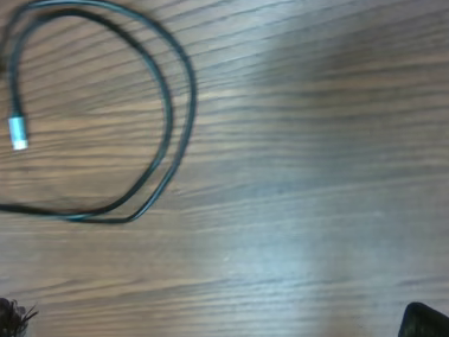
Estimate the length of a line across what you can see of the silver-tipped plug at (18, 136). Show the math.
Actual size ≈ 2.9 cm
Opposite edges: (16, 117), (20, 150)
Size in the image = √((20 − 16)² + (150 − 117)²) = 33 px
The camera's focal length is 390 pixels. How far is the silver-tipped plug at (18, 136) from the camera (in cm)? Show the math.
Depth = focal length × actual size / size in the image = 390 × 2.9 / 33 = 34.3 cm
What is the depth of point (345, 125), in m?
0.255
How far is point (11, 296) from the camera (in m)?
0.428
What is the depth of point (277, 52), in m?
0.246
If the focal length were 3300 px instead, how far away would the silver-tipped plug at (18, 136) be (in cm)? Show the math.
Depth = focal length × actual size / size in the image = 3300 × 2.9 / 33 = 290.0 cm
